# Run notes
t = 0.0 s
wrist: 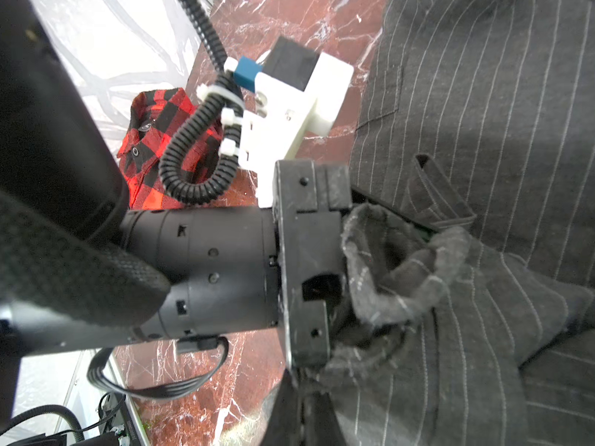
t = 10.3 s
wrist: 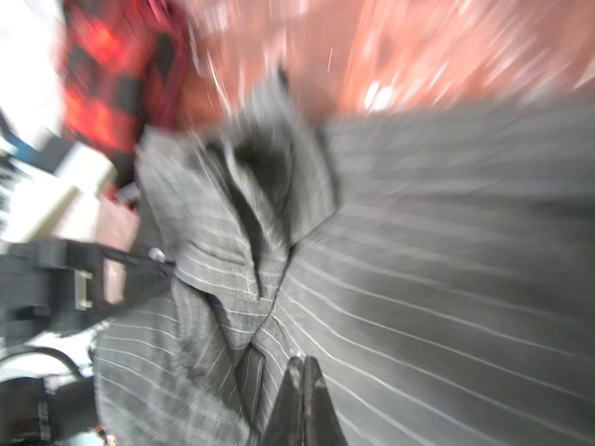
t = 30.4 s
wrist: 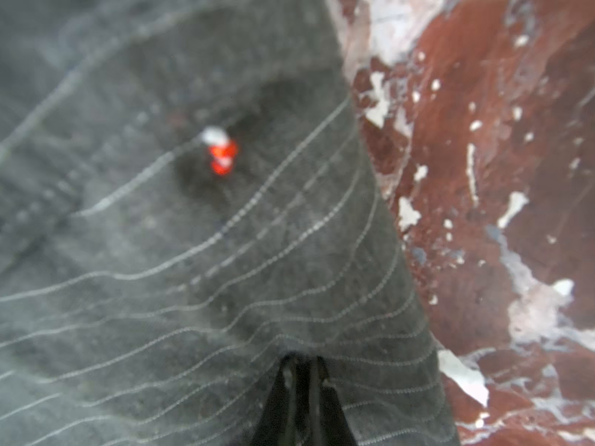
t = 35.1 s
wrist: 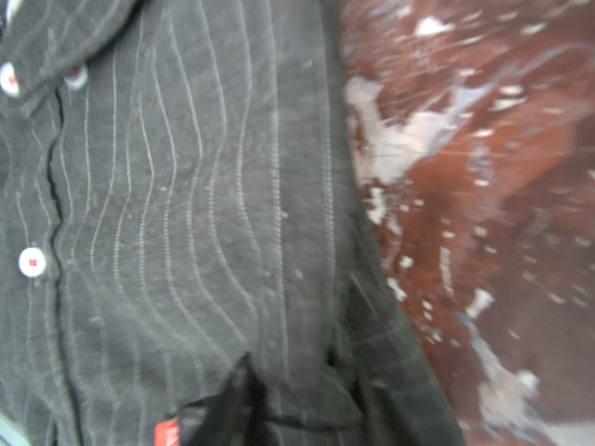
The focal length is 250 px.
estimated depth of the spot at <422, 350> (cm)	9.7
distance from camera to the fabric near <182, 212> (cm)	10.2
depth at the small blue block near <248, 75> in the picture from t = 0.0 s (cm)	13.5
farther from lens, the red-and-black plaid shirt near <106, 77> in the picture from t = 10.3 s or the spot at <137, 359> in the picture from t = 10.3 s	red-and-black plaid shirt near <106, 77> in the picture from t = 10.3 s
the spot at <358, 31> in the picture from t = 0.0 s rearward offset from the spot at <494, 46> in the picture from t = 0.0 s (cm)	11.0
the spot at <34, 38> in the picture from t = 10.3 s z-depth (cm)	41.1
